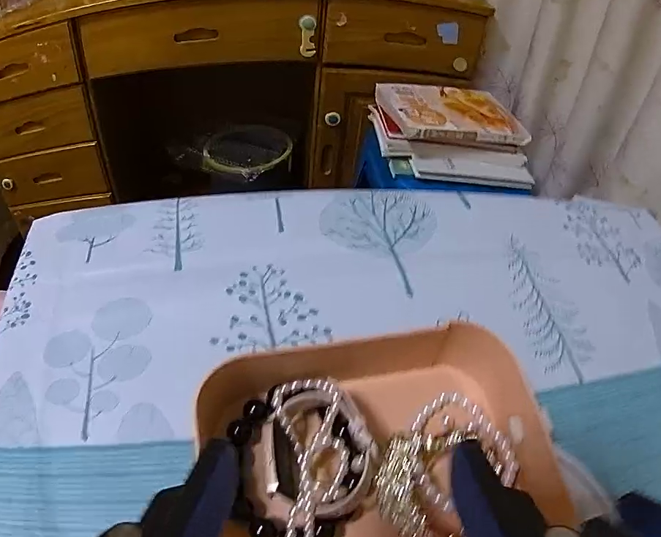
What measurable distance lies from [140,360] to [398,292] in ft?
0.609

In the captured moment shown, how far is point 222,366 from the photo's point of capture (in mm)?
223

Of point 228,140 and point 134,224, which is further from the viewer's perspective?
point 228,140

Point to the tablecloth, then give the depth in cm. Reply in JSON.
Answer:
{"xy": [413, 279], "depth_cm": 33.3}

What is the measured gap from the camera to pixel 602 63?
0.560 m

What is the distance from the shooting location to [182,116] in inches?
48.26

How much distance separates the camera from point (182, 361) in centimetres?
27.4

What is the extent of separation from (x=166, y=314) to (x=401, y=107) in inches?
22.87

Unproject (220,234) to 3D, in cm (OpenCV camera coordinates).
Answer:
(-8.7, -2.8, 35.1)

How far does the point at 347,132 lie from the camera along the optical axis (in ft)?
3.292

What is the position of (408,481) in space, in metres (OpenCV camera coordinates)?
(0.041, 0.109, 0.210)

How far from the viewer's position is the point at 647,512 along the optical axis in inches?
5.60

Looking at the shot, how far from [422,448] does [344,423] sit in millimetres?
45

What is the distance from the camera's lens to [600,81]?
22.64 inches

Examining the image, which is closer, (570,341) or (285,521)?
(285,521)

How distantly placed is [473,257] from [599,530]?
0.811 feet

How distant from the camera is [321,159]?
1.057 m

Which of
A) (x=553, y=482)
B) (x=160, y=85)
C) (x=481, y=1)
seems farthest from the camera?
(x=160, y=85)
